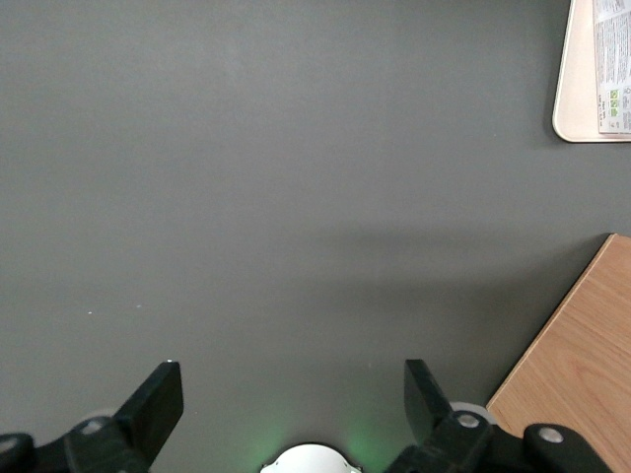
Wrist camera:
Which is closer: point (x=520, y=330), point (x=595, y=123)? Reply in plain English.
Answer:
Of point (x=520, y=330) and point (x=595, y=123), the one in front from the camera's view is point (x=595, y=123).
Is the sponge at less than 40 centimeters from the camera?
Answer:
There isn't a sponge in this view.
Point (x=404, y=187) — depth? Reply in plain English.
Answer:
The range from the camera to point (x=404, y=187) is 55.4 centimeters.
Point to the tray.
Answer:
(x=577, y=89)
